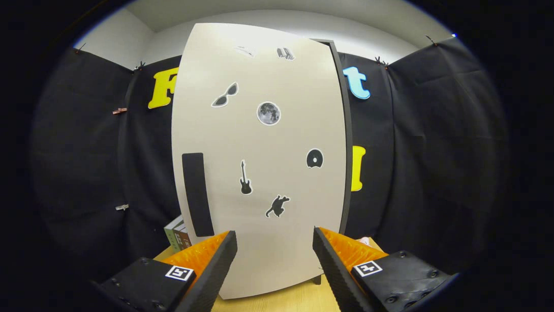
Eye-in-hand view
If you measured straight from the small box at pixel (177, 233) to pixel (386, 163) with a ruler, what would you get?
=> 1.130 metres
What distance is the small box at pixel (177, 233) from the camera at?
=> 0.442 metres
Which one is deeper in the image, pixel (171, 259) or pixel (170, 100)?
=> Pixel (170, 100)
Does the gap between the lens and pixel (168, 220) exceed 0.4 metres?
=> Yep
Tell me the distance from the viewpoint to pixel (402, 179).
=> 0.799 metres
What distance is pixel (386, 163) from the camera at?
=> 0.864 metres
